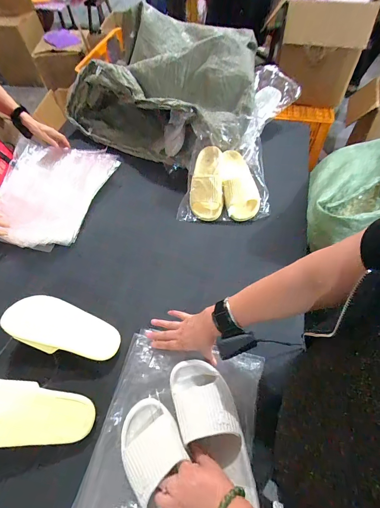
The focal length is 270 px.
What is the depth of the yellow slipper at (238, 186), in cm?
82.2
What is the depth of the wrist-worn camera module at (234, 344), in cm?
49.5
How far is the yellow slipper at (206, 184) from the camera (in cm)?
81.9
